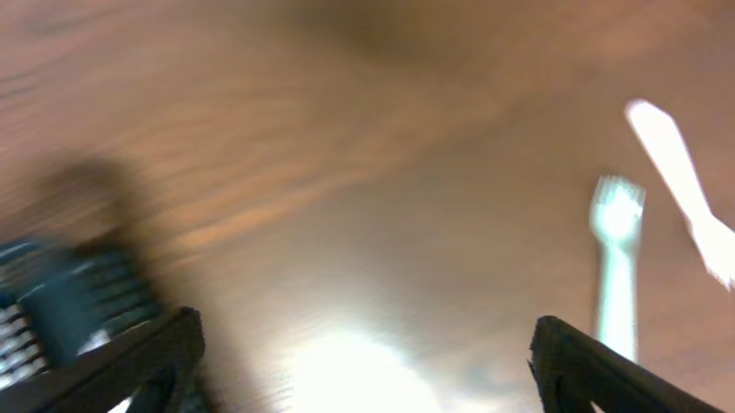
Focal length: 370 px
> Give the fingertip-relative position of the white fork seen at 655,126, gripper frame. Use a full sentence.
Reaching the white fork seen at 655,126 means the fingers travel 23.9 cm right, 0.4 cm up and 23.4 cm forward.
